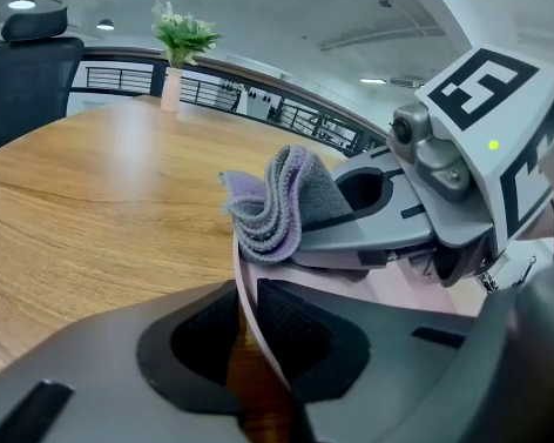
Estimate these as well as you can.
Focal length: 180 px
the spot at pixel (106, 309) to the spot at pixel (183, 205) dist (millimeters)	114
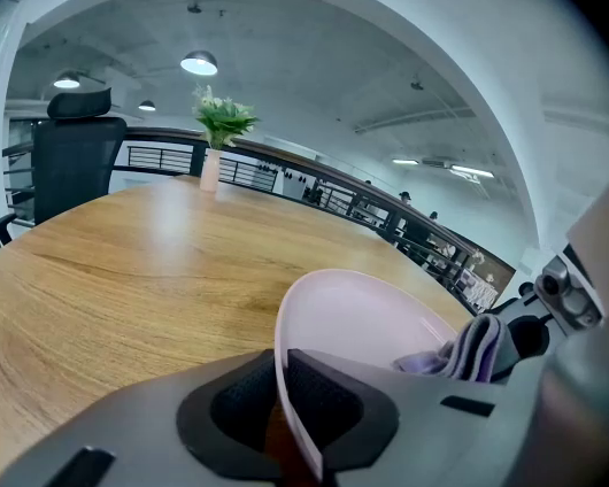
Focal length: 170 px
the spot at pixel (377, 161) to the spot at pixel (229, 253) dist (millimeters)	6719
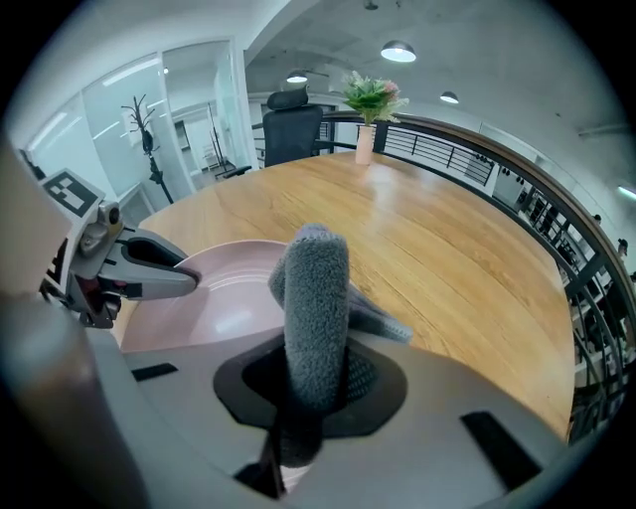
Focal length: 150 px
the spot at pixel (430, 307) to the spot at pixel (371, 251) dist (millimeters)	102
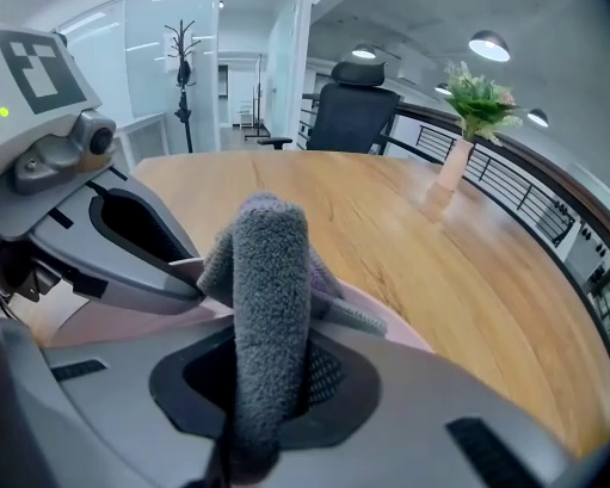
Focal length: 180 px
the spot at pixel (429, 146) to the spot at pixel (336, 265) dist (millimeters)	6282
